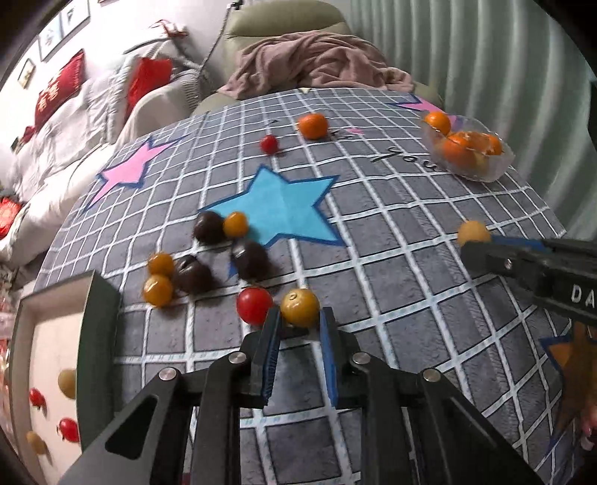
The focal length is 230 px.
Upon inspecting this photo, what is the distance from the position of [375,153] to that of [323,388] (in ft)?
0.774

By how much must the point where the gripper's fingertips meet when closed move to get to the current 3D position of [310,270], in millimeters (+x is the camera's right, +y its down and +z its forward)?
(6, -25, 20)

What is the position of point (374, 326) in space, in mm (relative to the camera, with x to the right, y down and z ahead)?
(42, 41, 124)

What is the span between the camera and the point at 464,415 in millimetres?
43

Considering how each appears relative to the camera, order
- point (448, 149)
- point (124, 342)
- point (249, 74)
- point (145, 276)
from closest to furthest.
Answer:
point (124, 342), point (145, 276), point (448, 149), point (249, 74)

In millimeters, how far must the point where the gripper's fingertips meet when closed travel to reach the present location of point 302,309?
20

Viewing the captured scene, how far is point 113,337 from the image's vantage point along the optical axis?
12.6 centimetres

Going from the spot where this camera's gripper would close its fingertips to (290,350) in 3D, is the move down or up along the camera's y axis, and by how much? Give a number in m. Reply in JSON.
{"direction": "down", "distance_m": 0.018}

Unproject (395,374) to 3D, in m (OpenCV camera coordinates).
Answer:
(0.034, 0.042, 0.069)

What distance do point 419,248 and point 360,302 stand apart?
64 mm

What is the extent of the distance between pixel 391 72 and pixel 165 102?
33.22 inches

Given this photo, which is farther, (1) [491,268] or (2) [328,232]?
(2) [328,232]

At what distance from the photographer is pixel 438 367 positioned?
4.06 inches

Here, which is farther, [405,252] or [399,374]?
[405,252]

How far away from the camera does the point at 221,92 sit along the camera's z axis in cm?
66.8

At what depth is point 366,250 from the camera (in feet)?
0.512

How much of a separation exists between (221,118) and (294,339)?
41.9cm

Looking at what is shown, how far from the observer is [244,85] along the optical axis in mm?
601

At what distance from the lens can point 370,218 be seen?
0.572 ft

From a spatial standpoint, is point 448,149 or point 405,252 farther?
point 448,149

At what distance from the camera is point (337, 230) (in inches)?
6.67

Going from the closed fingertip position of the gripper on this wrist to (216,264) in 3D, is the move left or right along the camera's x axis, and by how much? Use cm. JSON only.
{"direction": "left", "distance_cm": 6.2}

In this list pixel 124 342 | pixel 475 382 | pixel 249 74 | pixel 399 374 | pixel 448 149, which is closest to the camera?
pixel 399 374

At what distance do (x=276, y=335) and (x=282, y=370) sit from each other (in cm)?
3.3

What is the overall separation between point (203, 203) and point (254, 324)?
0.138 metres

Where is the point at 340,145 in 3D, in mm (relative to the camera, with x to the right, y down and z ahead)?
(46, -130, 247)

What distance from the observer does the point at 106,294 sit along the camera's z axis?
0.132 m
